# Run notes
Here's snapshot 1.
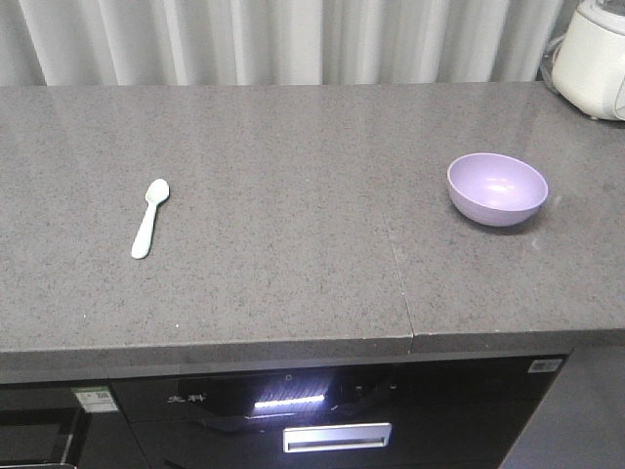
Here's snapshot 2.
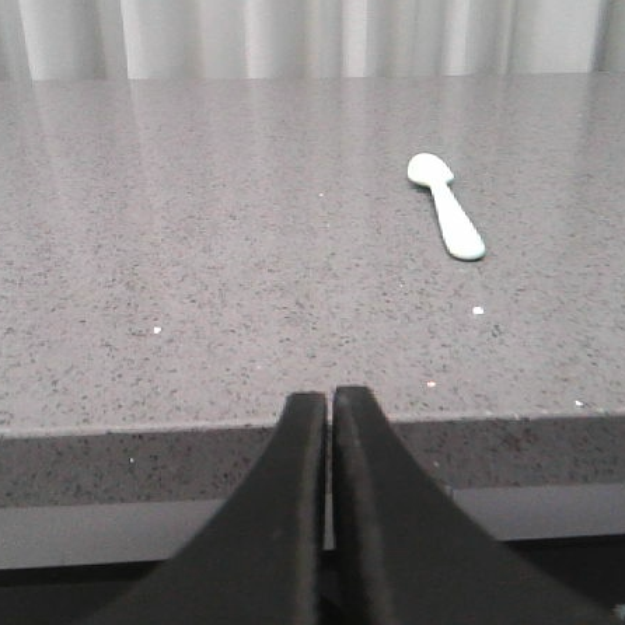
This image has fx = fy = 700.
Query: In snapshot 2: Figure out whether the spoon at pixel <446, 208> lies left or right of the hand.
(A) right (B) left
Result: (A) right
